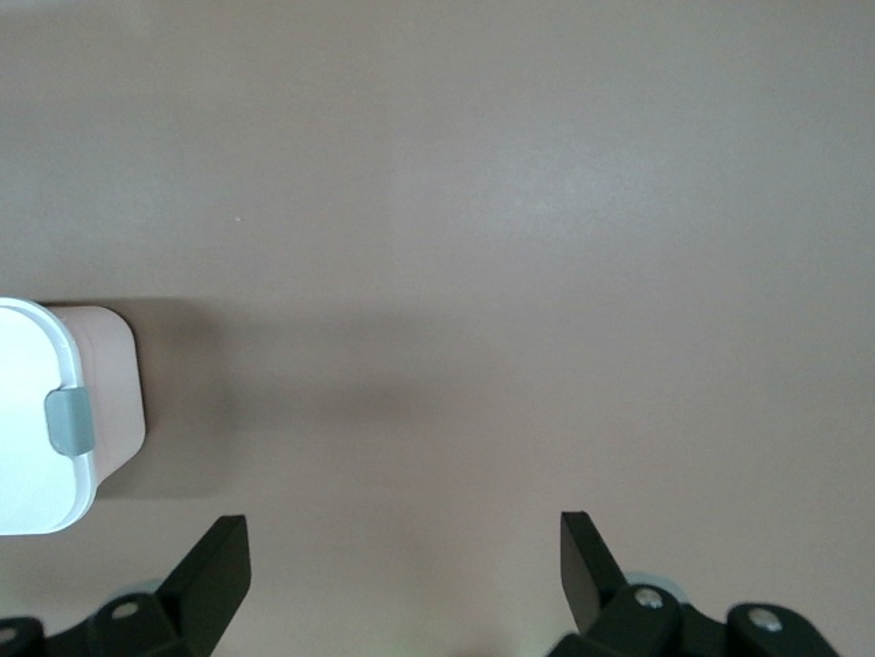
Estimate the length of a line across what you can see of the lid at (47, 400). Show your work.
Real span: about 22.1 cm
Edges: (47, 311), (47, 531)
Span in pixels = 531 - 311 = 220 px
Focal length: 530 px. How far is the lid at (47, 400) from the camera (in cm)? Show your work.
Depth = focal length * real span / span in pixels = 530 * 22.1 / 220 = 53.2 cm
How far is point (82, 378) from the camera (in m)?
0.51
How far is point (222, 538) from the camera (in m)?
0.14
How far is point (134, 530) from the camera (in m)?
0.69
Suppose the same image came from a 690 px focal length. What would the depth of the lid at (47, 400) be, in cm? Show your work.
Depth = focal length * real span / span in pixels = 690 * 22.1 / 220 = 69.3 cm
